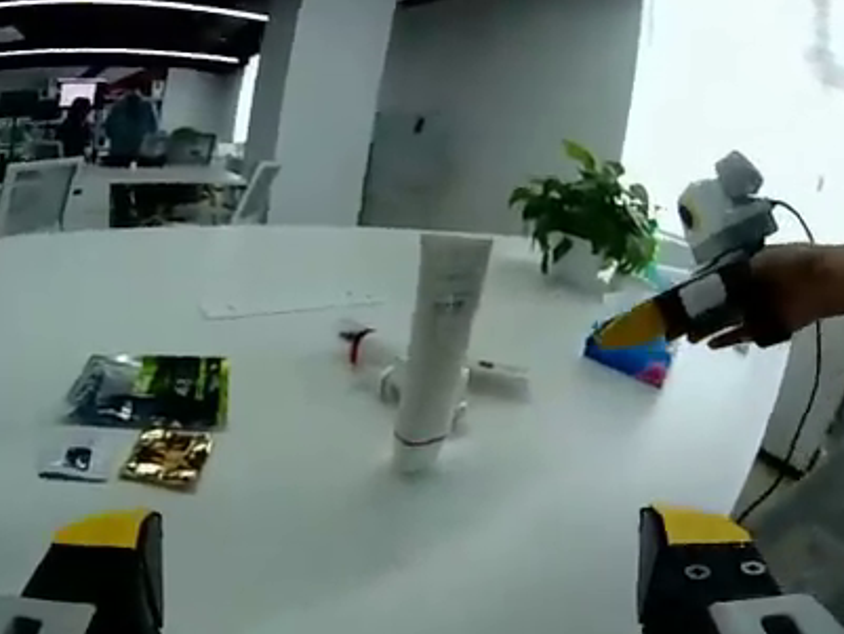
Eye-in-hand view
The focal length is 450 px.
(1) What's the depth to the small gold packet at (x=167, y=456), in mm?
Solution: 294 millimeters
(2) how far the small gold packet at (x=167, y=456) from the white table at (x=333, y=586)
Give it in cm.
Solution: 16.4 centimeters
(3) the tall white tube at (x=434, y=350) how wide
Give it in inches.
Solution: 1.5 inches
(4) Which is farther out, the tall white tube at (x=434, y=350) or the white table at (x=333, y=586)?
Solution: the tall white tube
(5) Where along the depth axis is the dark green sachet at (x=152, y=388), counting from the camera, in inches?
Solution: 14.4 inches
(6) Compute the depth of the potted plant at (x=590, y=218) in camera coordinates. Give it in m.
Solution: 0.986 meters
